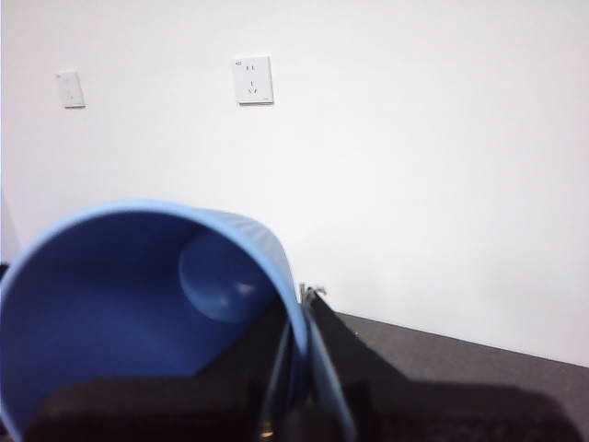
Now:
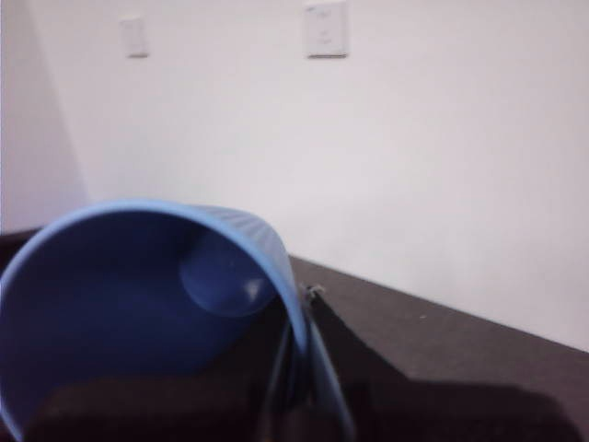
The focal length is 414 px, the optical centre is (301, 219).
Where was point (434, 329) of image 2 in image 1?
[370, 341]
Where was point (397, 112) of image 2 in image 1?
[320, 150]
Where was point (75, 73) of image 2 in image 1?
[9, 124]
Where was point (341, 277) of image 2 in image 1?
hidden
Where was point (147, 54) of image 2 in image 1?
[84, 105]
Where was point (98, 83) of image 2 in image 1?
[32, 133]
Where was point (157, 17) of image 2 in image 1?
[93, 71]
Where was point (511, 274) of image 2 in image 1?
[429, 285]
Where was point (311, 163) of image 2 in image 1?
[249, 198]
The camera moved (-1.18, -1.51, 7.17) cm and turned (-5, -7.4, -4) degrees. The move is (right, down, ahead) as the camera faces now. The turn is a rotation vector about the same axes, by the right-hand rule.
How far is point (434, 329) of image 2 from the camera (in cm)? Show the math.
Match in image 1: (370, 341)
Lens distortion: small
Without the rotation = (370, 341) rotated by (5, 7.4, 4) degrees = (417, 312)
Shift in x = 417 - 434 = -17 px
Pixels from centre = 417 - 301 = 116 px
Depth = (focal length · move right - pixels from centre · move ahead) / shift = (414 · (-1.18) - 116 · 7.17) / (-17) = (-488.52 - 831.72) / (-17) = -1320.24 / (-17) = 77.7 cm
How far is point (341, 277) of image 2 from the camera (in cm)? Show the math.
Match in image 1: hidden, so can't triangulate
Depth ≈ 92.1 cm
